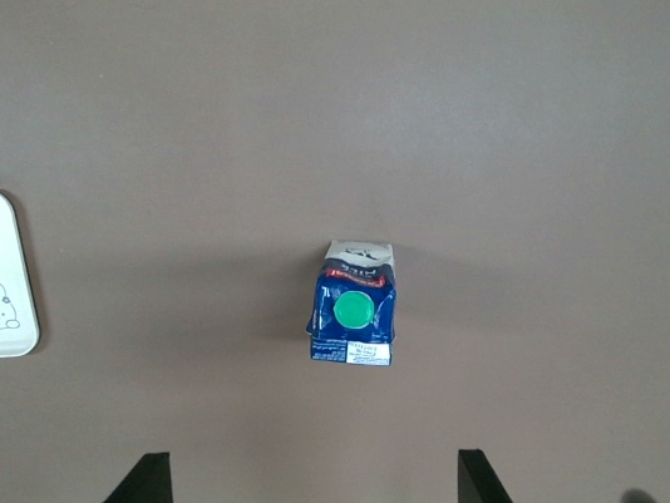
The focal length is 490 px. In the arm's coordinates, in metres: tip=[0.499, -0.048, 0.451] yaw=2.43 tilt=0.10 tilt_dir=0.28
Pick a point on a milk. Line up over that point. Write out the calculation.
Milk: at (353, 310)
Where the gripper would land: (347, 292)
Error right in the picture ≈ 0.005 m
Error up in the picture ≈ -0.014 m
Picture right, in the arm's axes = (cos(yaw), sin(yaw)) = (cos(2.43), sin(2.43)) = (-0.757, 0.653)
Picture up, in the arm's axes = (-sin(yaw), cos(yaw)) = (-0.653, -0.757)
Move = error right × picture right + error up × picture up = 0.005 × (-0.757, 0.653) + (-0.014) × (-0.653, -0.757) = (0.005, 0.014) m
Target = tip + move = (0.499, -0.048) + (0.005, 0.014) = (0.504, -0.034) m
Length of the move = √(0.005² + 0.014²) = 0.015 m
Lined up before the move (within 0.02 m)? 0.015 < 0.02, so yes
